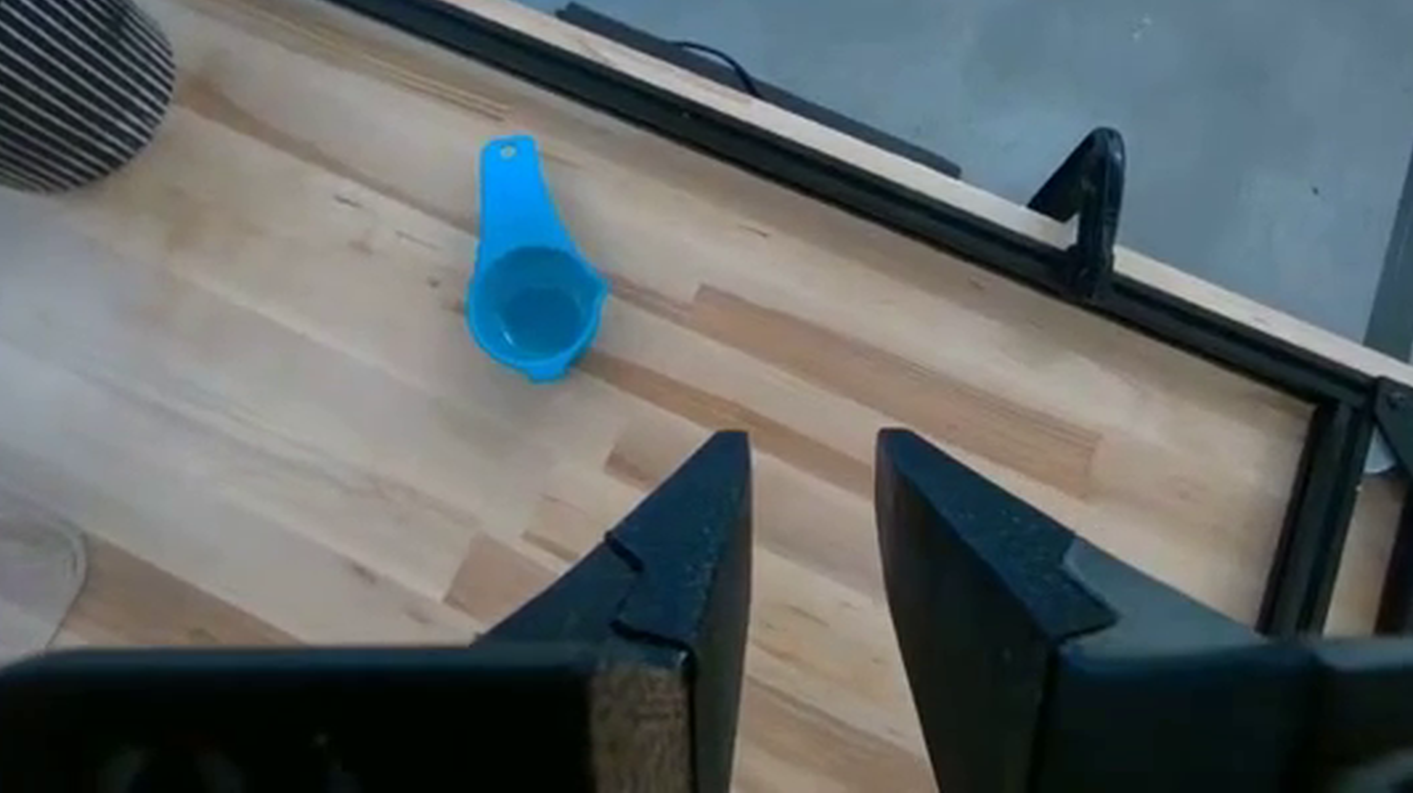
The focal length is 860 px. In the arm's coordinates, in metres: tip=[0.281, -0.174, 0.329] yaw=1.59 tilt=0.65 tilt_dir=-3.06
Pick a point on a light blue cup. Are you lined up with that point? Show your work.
Light blue cup: pixel (539, 287)
Spot straight below the gripper: (790, 546)
Error right in the image ~ -0.129 m
Error up in the image ~ 0.128 m
Image right, in the arm's axes = (cos(yaw), sin(yaw)) = (cos(1.59), sin(1.59)) = (-0.019, 1.000)
Image up, in the arm's axes = (-sin(yaw), cos(yaw)) = (-1.000, -0.019)
Move = error right * image right + error up * image up = -0.129 * (-0.019, 1.000) + 0.128 * (-1.000, -0.019) = (-0.126, -0.131) m
Goal = tip + move = (0.281, -0.174) + (-0.126, -0.131) = (0.155, -0.305) m
Distance to move = sqrt((-0.126)**2 + (-0.131)**2) = 0.182 m
Lined up (within 0.02 m)? 0.182 >= 0.02, so no
